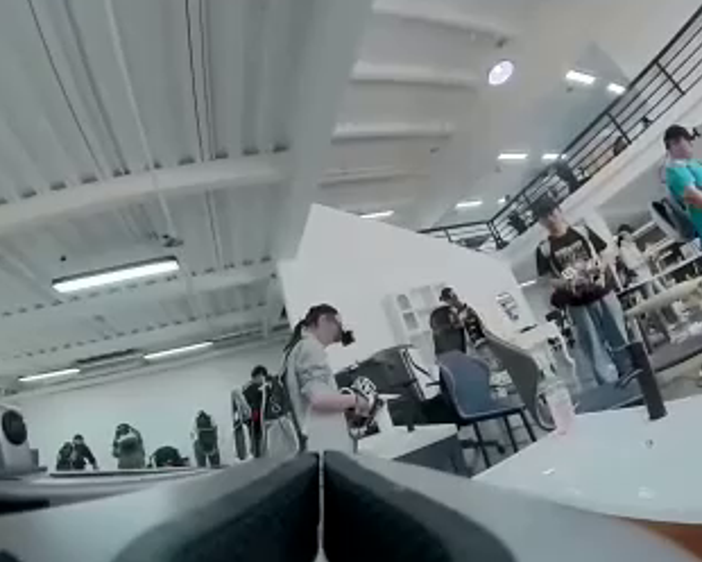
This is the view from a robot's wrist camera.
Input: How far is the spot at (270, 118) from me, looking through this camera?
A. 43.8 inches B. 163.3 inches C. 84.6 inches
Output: C. 84.6 inches
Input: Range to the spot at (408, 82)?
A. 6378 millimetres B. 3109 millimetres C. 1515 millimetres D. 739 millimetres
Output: A. 6378 millimetres
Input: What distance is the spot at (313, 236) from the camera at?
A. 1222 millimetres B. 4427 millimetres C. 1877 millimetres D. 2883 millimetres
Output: B. 4427 millimetres
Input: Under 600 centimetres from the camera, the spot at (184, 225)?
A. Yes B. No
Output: A. Yes
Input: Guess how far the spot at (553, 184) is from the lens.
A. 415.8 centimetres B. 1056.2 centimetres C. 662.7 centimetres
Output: C. 662.7 centimetres
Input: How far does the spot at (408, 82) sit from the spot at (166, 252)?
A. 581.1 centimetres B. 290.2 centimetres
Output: A. 581.1 centimetres
